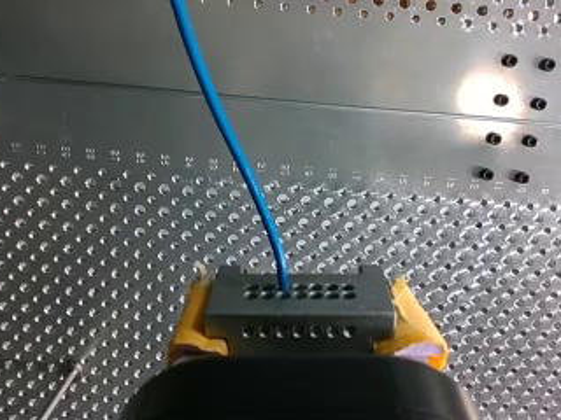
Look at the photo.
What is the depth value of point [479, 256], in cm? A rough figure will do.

roughly 46 cm

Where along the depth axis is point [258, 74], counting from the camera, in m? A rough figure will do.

roughly 0.42 m

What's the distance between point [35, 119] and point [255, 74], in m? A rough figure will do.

roughly 0.18 m

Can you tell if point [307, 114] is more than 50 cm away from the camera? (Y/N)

N

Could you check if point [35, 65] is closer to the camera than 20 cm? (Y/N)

N

